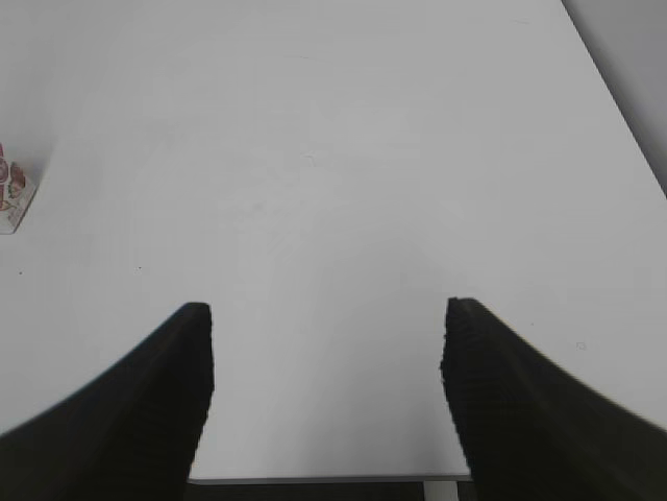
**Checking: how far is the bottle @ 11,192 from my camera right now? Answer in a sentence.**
Along the camera's viewing axis, the bottle @ 11,192 is 42.1 centimeters out.

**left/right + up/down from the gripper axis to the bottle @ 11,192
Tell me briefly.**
Go 25.5 centimeters left and 7.2 centimeters down.

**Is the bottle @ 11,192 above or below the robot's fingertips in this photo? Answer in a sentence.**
The bottle @ 11,192 appears above the robot's fingertips in the photo.

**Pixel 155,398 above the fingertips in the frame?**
No.

